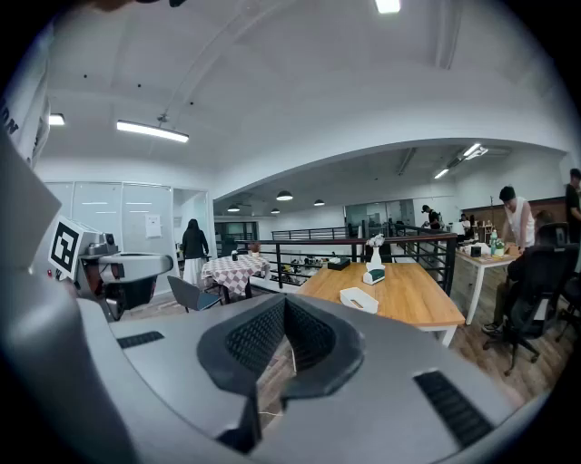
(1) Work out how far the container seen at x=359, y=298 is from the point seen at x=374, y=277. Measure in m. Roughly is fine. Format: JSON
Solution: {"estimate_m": 0.3}
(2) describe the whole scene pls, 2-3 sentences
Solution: A grey gripper with black textured jaws fills the foreground, with a black-and-white square marker on the left. Beyond it is a white-walled room with a wooden-topped table holding a white box and a green-and-white item, next to a dark railing. A person in dark clothes stands by the glass panels on the left, and more people are around a table on the right.
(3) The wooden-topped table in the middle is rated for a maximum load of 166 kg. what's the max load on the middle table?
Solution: The middle table is rated for a maximum load of 166 kg.
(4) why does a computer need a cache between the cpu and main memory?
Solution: It keeps recently used data close to the CPU so it doesn't have to wait on slower main memory.
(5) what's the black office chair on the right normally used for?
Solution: Sitting on at a desk
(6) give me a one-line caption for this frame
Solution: A wide-angle view over a gripper's dark jaws shows an upper-level workspace with wooden-topped tables, a railing and several people standing or sitting around.
